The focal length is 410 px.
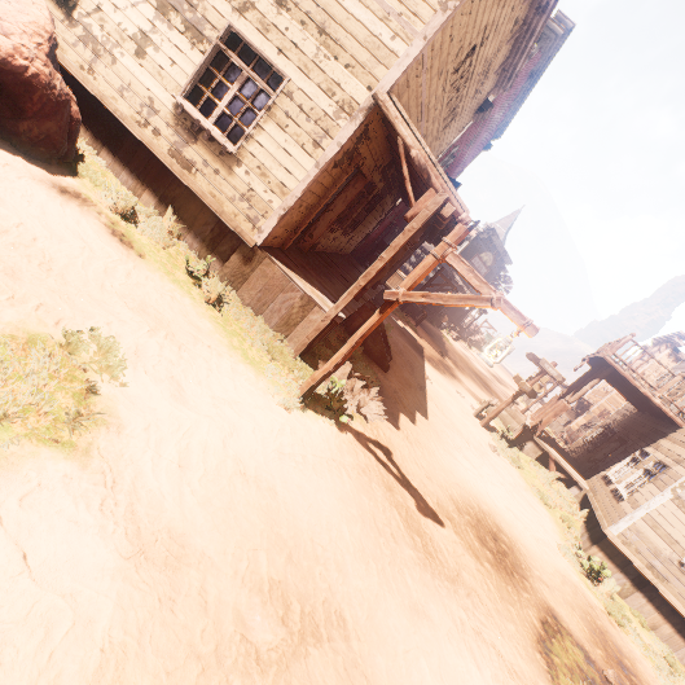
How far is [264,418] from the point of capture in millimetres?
5203

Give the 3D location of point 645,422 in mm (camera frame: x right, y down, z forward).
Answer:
(12453, 3273, 17742)

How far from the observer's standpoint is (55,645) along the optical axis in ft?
7.09

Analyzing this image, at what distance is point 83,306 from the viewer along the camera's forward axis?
14.0 feet

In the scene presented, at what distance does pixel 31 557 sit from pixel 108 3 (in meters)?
8.68

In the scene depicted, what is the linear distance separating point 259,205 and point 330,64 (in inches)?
96.8

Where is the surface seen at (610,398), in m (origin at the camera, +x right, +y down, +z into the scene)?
(22.41, 4.60, 35.91)

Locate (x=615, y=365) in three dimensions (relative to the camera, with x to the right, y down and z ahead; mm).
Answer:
(9683, 798, 15188)

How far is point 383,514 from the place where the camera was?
18.6 ft

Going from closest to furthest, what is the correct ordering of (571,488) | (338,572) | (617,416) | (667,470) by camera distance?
(338,572) → (667,470) → (571,488) → (617,416)

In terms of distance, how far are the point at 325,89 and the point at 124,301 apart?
4.53 meters

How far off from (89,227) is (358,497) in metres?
5.16

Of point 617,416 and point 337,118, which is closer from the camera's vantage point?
point 337,118

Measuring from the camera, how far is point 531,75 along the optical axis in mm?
19629

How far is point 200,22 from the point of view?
6605mm

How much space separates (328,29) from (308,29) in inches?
12.6

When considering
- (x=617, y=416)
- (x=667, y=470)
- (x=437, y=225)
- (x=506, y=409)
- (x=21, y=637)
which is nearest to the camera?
(x=21, y=637)

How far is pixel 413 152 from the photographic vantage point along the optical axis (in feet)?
20.6

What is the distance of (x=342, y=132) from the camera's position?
6541 mm

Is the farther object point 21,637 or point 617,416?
point 617,416

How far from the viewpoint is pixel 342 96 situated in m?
6.46

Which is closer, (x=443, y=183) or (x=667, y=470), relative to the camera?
(x=443, y=183)

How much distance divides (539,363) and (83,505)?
1454 centimetres
